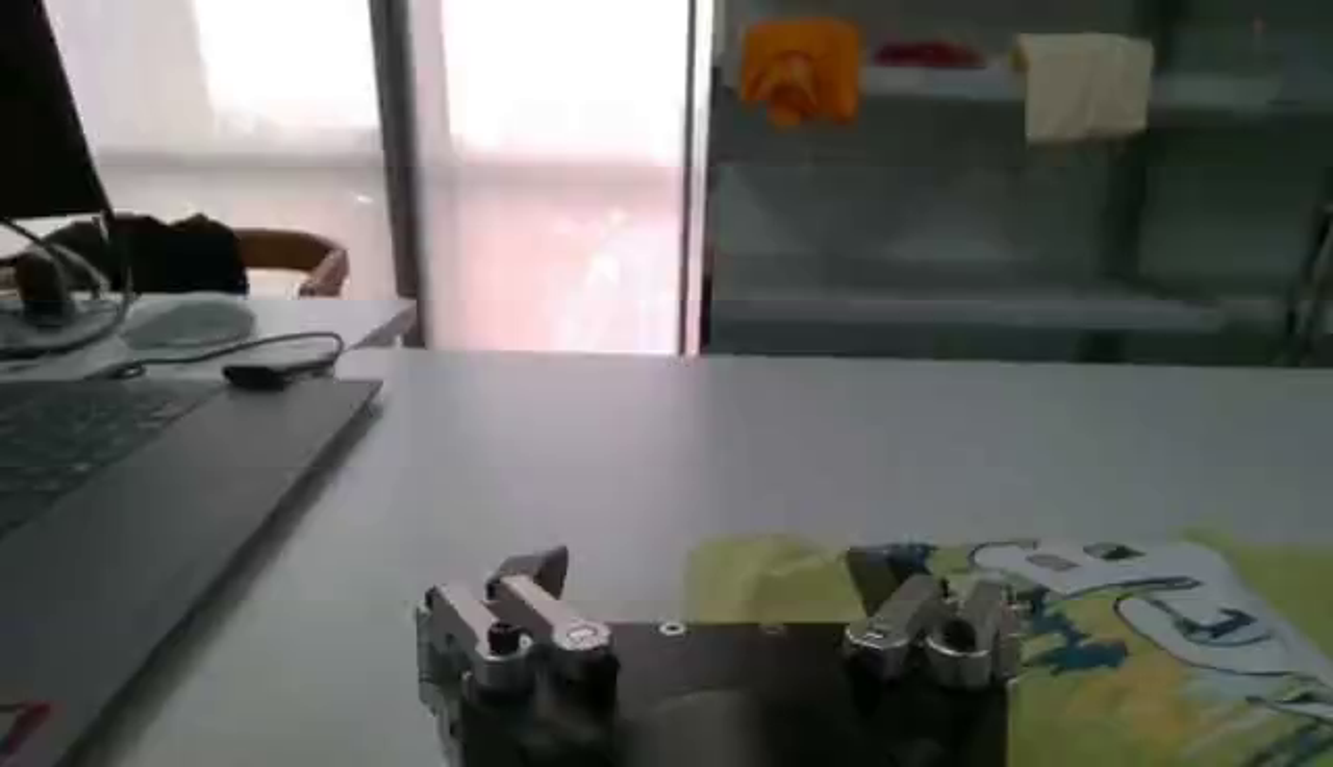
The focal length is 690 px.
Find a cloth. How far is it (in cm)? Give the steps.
Position in the image: (802, 51)
Endpoints: (742, 72), (859, 72)
Apparent span = 859 - 742 = 117 px
Physical span ≈ 17.7 cm
Distance = focal length · physical span / apparent span = 690 · 17.7 / 117 = 104.4 cm
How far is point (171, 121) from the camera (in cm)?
163.7
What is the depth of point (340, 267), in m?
1.389
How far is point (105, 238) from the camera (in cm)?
136.7
